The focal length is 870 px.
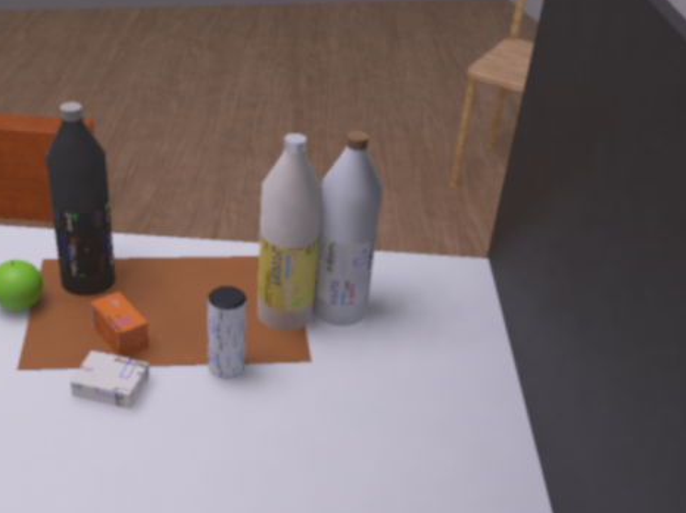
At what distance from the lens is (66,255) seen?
4.363 feet

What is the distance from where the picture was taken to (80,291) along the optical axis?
4.481 feet

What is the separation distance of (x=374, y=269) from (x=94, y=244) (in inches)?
18.76

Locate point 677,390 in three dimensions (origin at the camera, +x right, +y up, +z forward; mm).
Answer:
(292, -117, 776)

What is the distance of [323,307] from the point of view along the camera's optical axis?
4.469ft

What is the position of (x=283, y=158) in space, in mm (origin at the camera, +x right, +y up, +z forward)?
(-84, 138, 1214)

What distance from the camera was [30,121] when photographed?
271.6 cm

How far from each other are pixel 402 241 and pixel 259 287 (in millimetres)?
1649

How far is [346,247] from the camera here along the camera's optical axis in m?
1.286

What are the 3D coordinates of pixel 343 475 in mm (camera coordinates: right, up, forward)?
(1, -283, 1118)

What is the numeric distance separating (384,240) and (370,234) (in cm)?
165.6

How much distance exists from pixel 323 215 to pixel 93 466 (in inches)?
18.88

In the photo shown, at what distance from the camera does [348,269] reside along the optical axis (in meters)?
1.309

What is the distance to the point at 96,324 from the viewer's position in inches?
50.93

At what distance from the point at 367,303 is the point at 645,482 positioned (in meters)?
0.623

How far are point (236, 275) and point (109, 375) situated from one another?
0.331 meters

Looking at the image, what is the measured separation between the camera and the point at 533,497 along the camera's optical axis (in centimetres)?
111.9

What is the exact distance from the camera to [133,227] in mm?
2878
